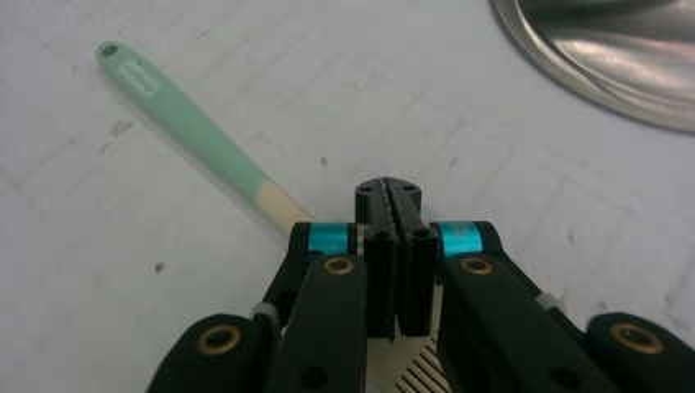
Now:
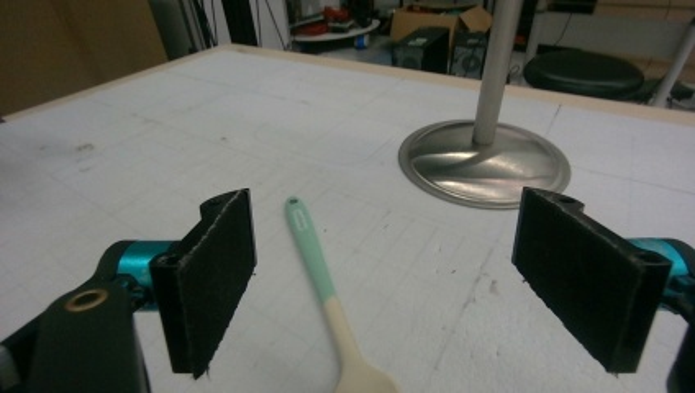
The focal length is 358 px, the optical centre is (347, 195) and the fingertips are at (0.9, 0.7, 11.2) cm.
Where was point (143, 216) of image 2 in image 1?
out of view
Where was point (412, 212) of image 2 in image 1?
[512, 128]
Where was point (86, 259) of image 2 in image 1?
out of view
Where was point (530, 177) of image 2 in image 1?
out of view
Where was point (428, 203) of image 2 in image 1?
[550, 109]
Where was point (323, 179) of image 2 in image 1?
[329, 28]
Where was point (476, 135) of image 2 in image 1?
out of view
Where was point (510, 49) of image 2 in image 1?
out of view
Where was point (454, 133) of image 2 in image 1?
out of view
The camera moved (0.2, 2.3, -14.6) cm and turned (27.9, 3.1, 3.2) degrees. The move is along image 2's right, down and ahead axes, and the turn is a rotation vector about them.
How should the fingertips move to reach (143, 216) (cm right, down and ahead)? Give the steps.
In image 1: out of view, so can't triangulate
Depth ≈ 28.9 cm
Right of the camera = (x - centre x) × depth / focal length = (143 - 347) × 28.9 / 358 = -16.5 cm
Down from the camera = (y - centre y) × depth / focal length = (216 - 195) × 28.9 / 358 = 1.7 cm
From the fingertips = (right, down, depth) - fingertips = (-16.5, 1.7, 28.9) - (0.9, 0.7, 11.2) = (-17.4, 1.0, 17.7) cm
Between the fingers? no
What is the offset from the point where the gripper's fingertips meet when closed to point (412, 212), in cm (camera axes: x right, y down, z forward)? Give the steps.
In image 1: (512, 128)
Lens distortion: small
Corrected for the turn = (512, 128) rotated by (-27.9, -3.1, -3.2) degrees = (493, 297)
Disparity in y = 297 - 212 = 85 px
Pixels from centre = 297 - 195 = 102 px
Depth = (focal length × move down - pixels from centre × move ahead) / disparity = (358 × 2.3 - 102 × (-14.6)) / 85 = (823.4 - (-1489.2)) / 85 = 2312.6 / 85 = 27.2 cm
Right of the camera = (x - centre x) × depth / focal length = (412 - 347) × 27.2 / 358 = 4.9 cm
Down from the camera = (y - centre y) × depth / focal length = (212 - 195) × 27.2 / 358 = 1.3 cm
From the fingertips = (right, down, depth) - fingertips = (4.9, 1.3, 27.2) - (0.9, 0.7, 11.2) = (4.0, 0.6, 16.0) cm
Between the fingers? no
